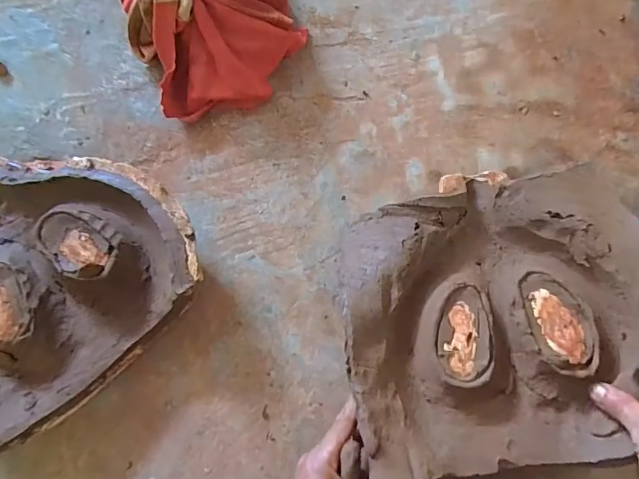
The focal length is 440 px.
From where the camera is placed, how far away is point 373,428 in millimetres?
385

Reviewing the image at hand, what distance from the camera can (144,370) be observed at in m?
0.479

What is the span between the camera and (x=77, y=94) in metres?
0.521

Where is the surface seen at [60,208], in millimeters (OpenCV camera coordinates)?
(-259, -33, 447)

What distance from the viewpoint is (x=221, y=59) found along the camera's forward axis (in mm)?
484

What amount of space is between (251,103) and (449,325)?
1.082 feet

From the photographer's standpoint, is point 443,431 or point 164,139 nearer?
point 443,431

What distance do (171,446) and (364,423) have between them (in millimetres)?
212

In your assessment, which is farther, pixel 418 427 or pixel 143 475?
pixel 143 475

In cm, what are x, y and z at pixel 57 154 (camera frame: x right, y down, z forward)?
(-30.1, -9.9, 50.7)

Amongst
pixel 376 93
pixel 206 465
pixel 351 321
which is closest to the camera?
pixel 351 321

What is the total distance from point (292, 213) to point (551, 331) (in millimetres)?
287

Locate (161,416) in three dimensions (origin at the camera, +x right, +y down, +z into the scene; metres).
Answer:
(-0.160, 0.179, 0.472)

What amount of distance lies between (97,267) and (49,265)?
0.198 feet

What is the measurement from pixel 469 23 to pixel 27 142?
548 mm

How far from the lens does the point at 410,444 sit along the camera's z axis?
1.292 feet

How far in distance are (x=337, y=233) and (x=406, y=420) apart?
0.649 ft

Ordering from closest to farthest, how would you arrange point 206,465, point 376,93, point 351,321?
point 351,321
point 206,465
point 376,93

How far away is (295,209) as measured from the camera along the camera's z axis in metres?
0.499

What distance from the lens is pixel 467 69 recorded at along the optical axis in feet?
1.674

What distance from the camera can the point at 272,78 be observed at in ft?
1.676

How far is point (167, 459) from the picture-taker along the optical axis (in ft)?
1.536
